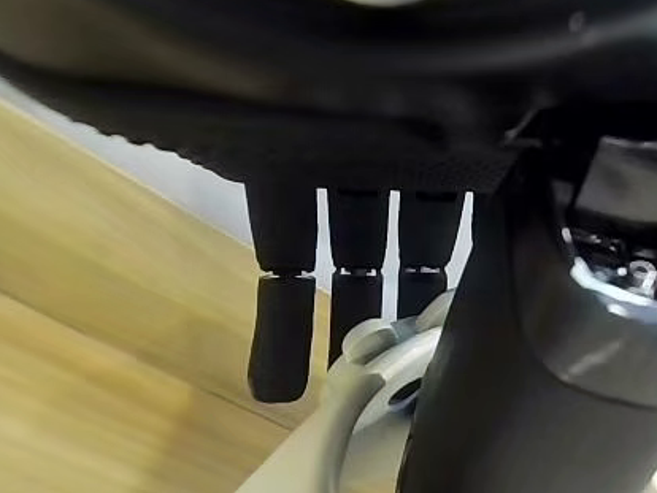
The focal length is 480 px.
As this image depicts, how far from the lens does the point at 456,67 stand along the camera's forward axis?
0.168 ft

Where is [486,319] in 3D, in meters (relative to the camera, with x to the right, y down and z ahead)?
(0.020, 0.009, 0.058)

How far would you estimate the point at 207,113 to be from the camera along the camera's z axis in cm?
6.2

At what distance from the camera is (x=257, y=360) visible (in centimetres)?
16.1

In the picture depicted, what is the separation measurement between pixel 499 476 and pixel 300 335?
9.8cm

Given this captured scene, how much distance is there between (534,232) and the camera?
0.054 m

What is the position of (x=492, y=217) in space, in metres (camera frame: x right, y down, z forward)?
(0.021, -0.004, 0.060)

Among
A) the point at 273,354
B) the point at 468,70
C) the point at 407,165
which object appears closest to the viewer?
the point at 468,70

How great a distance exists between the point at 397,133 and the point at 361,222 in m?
0.087

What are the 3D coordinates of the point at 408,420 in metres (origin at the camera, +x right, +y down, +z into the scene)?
(0.016, 0.036, 0.094)

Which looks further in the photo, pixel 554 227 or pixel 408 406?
pixel 408 406

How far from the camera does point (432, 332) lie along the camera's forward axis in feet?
0.336

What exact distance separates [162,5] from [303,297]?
109 mm

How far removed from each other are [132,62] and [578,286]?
0.054 m

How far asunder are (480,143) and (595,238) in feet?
0.065

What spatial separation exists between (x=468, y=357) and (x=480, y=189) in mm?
30

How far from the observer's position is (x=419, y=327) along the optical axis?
110 millimetres

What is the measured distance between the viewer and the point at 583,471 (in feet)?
0.193

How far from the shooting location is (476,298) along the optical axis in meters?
0.060

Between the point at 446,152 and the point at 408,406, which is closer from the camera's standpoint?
the point at 446,152

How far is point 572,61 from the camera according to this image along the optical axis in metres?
0.049

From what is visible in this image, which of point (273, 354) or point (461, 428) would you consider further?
point (273, 354)

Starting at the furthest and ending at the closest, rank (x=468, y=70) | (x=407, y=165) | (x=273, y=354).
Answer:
(x=273, y=354) → (x=407, y=165) → (x=468, y=70)
